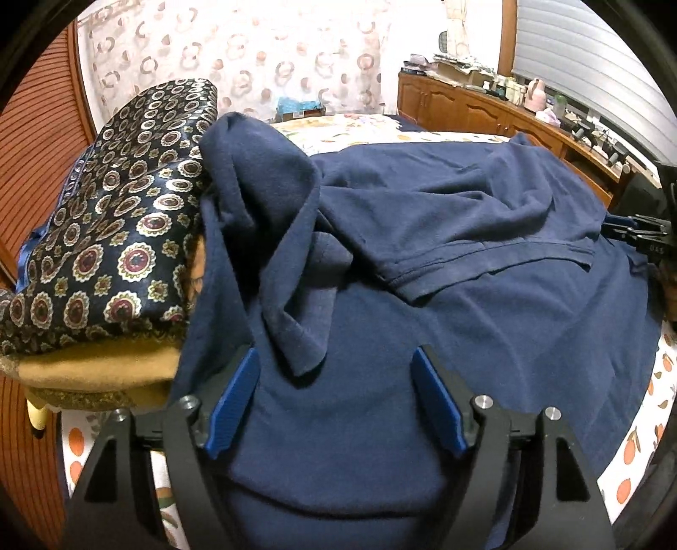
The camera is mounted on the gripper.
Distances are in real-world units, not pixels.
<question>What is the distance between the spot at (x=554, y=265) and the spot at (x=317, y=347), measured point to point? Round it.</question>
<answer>About 19cm</answer>
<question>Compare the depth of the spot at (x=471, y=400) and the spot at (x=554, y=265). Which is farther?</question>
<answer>The spot at (x=554, y=265)</answer>
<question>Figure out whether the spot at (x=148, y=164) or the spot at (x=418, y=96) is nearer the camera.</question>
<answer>The spot at (x=148, y=164)</answer>
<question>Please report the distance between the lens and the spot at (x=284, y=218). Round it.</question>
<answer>About 13cm</answer>
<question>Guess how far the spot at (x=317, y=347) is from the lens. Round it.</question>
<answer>About 11cm</answer>
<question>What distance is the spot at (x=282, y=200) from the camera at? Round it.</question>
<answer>About 12cm</answer>
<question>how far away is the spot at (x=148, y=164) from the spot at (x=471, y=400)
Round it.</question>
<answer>About 21cm</answer>
